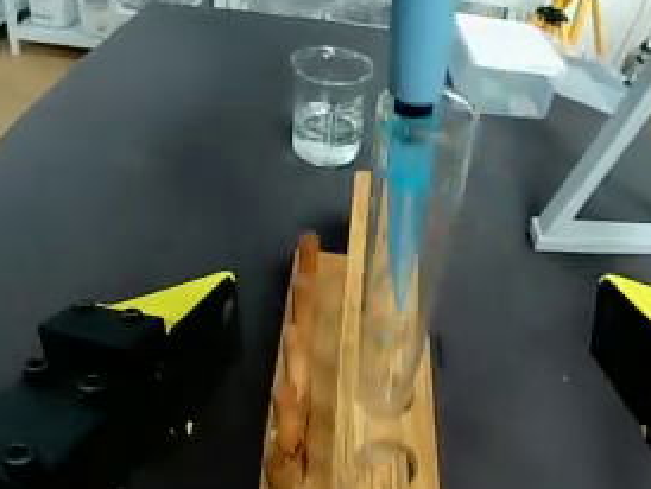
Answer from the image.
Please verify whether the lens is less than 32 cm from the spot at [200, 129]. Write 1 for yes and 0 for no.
0
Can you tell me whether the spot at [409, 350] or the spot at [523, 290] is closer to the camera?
the spot at [409, 350]
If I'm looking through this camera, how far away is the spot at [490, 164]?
43 cm
